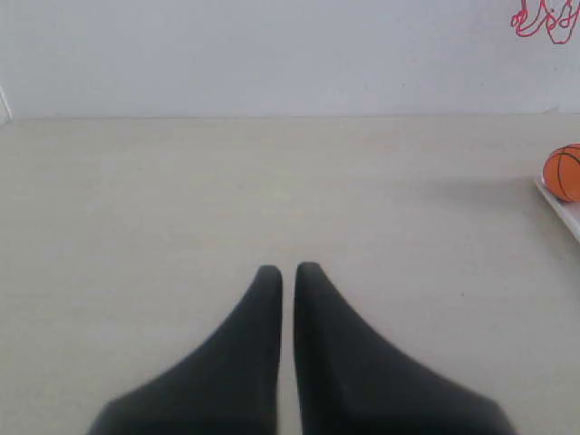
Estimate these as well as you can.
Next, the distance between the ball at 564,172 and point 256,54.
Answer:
In the real scene, the ball at 564,172 and point 256,54 are separated by 40.5cm, point to point.
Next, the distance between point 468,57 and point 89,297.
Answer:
In the real scene, point 468,57 and point 89,297 are separated by 55.3cm, point to point.
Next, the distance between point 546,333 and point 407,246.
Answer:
In the real scene, point 546,333 and point 407,246 are separated by 12.8cm, point to point.
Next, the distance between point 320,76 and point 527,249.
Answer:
In the real scene, point 320,76 and point 527,249 are separated by 36.3cm, point to point.
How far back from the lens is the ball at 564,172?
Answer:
The ball at 564,172 is at a depth of 44.9cm.
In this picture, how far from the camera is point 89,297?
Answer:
The depth of point 89,297 is 37.0cm.
